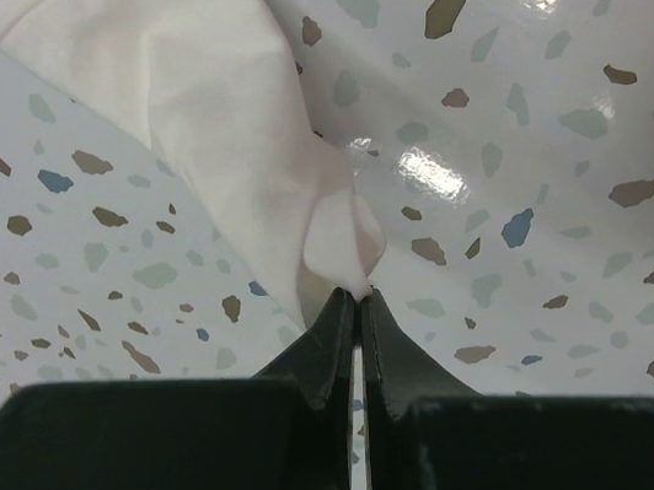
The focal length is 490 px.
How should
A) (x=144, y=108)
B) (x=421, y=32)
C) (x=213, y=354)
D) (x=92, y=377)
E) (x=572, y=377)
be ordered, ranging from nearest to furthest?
(x=421, y=32) → (x=144, y=108) → (x=572, y=377) → (x=213, y=354) → (x=92, y=377)

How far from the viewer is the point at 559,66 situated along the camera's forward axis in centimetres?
18.8

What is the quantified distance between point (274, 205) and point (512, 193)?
0.109 meters

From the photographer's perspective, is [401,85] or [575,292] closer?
[401,85]

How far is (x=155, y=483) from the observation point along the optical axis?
0.102ft

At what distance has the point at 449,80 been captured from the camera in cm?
19.9

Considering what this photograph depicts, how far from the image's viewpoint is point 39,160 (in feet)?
0.842

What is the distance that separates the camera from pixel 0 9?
20.5 centimetres

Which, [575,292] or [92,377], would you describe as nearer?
[575,292]

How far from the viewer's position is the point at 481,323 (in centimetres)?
25.9

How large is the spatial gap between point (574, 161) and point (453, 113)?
2.30 inches

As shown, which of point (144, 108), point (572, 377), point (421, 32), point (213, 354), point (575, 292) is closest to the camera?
point (421, 32)

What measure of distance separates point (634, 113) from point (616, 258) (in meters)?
0.071

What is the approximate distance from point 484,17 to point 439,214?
88 millimetres

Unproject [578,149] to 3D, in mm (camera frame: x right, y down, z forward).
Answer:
(110, -42, 202)

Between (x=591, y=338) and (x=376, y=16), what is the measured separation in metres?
0.197

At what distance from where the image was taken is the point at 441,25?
189mm

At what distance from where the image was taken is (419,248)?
0.795ft

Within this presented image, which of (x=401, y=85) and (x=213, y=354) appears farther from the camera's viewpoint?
(x=213, y=354)

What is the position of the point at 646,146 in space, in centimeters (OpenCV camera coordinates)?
(13.7, -4.2, 19.6)

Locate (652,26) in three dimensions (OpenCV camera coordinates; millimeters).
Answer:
(125, -84, 174)

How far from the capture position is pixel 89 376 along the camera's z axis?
338 mm

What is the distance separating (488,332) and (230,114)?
0.571 feet
